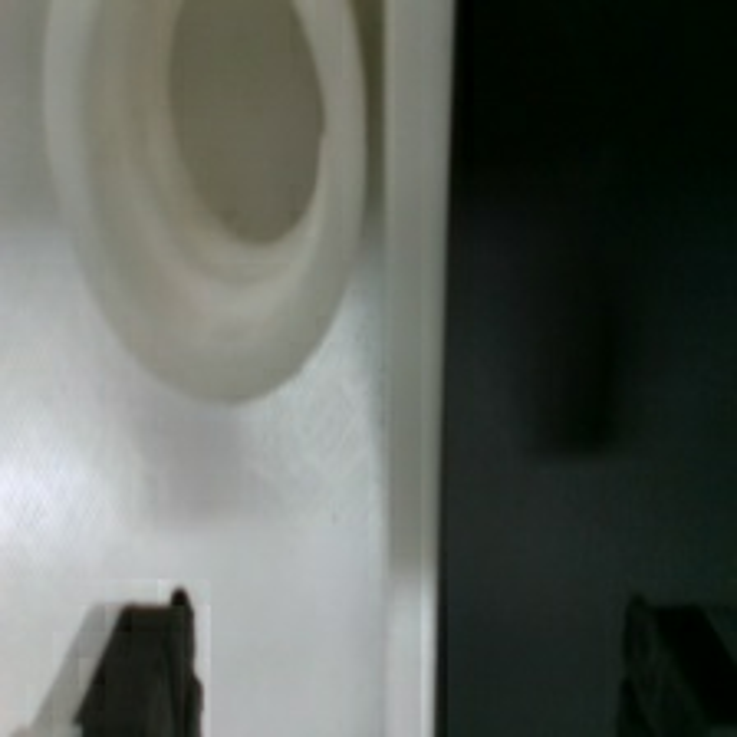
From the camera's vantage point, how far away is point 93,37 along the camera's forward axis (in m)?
0.079

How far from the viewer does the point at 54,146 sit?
0.080 m

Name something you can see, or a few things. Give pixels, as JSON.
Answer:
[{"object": "white tray", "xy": [199, 495]}, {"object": "dark worktop", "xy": [577, 330]}, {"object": "corner socket", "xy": [225, 133]}]

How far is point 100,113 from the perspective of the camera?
8.2cm

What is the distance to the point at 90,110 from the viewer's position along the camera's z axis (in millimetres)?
81

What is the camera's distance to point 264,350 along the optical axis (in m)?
0.089
